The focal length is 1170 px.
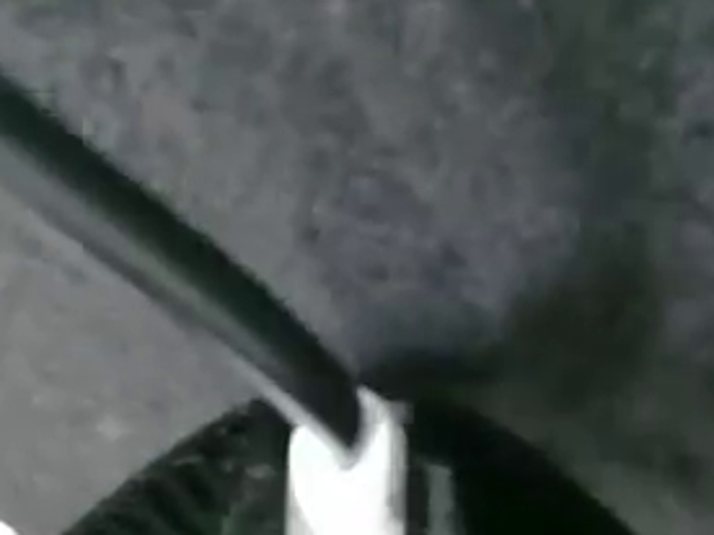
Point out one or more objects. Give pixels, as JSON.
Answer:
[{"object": "black cord", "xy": [53, 197]}]

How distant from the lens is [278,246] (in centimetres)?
11.5

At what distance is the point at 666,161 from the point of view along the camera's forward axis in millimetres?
85

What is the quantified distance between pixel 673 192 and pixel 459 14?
0.069ft

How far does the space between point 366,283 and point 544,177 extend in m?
0.03

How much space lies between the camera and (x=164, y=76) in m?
0.10

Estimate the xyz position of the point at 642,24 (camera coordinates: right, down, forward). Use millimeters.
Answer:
(19, -16, 77)

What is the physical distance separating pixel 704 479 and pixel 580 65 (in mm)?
53

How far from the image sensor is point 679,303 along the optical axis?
0.10 m

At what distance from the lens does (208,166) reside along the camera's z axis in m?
0.11

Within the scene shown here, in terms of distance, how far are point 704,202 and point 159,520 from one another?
0.06 m

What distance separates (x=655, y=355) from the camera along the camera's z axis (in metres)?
0.10

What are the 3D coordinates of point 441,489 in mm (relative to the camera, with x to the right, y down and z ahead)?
(9, 23, 121)

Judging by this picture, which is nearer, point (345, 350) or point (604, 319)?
point (604, 319)

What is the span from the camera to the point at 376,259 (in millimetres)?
109

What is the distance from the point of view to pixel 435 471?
0.12 m
